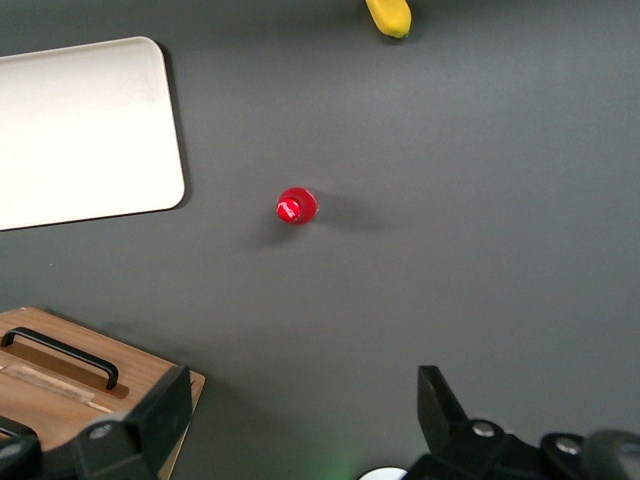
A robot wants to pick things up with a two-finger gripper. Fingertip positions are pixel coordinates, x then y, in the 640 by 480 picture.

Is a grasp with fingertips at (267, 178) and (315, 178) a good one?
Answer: No

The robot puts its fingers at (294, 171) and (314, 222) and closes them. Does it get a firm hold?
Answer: No

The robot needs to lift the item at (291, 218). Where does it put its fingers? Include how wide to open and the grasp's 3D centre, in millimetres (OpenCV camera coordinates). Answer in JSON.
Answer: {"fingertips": [[290, 187], [302, 228]], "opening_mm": 57, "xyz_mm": [-37, -42, 512]}

